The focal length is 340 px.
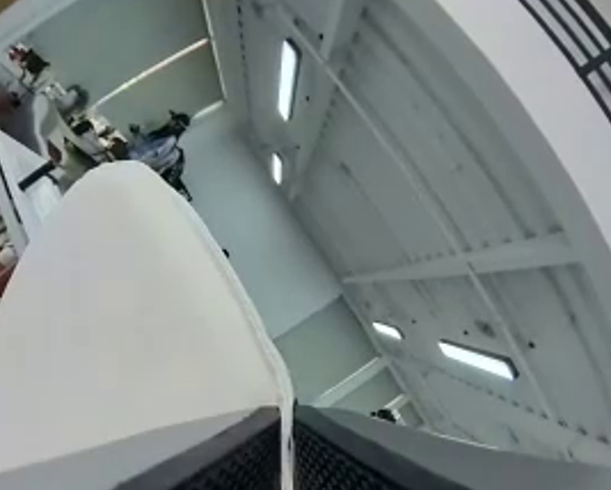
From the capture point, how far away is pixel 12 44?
230.0 cm

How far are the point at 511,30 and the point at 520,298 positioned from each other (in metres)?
1.76

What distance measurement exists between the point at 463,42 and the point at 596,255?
3.385 feet

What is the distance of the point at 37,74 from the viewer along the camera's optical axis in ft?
9.17

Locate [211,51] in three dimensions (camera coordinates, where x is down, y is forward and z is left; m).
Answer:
(-2.728, 4.368, 1.290)

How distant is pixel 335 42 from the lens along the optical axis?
7.111 ft

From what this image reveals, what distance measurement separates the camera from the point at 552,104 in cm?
121.0

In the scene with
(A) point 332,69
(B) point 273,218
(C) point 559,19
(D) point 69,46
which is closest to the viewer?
(C) point 559,19

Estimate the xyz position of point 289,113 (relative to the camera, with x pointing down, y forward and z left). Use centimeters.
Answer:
(-133.0, 335.3, 15.3)

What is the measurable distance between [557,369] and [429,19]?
2498 millimetres

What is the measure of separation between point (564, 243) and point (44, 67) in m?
4.57

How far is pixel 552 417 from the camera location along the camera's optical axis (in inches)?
97.83

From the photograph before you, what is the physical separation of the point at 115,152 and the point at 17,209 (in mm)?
3724

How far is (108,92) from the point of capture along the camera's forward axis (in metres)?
3.85

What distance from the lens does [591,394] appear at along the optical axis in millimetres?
1955

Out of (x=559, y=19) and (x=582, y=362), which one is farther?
(x=582, y=362)

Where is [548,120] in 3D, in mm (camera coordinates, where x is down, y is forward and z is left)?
(-492, 1192, -971)

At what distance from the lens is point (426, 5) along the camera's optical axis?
1270 millimetres

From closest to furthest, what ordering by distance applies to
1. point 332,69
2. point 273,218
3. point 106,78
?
point 332,69, point 106,78, point 273,218

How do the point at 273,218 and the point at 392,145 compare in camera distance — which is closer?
the point at 392,145

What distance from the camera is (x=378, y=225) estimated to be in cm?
393.0

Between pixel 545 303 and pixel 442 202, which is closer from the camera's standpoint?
pixel 545 303

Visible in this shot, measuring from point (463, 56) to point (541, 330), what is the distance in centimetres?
195.1
